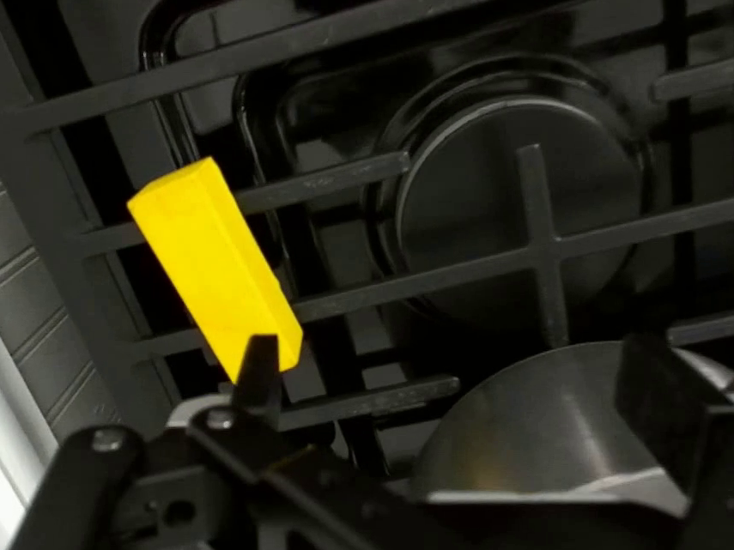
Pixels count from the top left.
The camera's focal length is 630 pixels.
Question: Is point (120, 39) farther from the camera than point (705, 461)? True or false?
Answer: True

Question: Is the barred matte-black hob at (546, 249) farther from the camera than point (53, 322)? True or false?
Answer: False

Question: Is point (105, 400) farther from the camera than point (615, 299)? True or false?
Answer: True

Question: Is point (9, 123) farther from the camera than point (360, 214)? True or false?
Answer: False

Question: In the actual world, point (705, 461) is how far from the barred matte-black hob at (546, 249) in mm? Number only.
Answer: 133

Question: Please give distance of point (360, 214) from point (9, 123). In mm, please. Number only.
Answer: 147

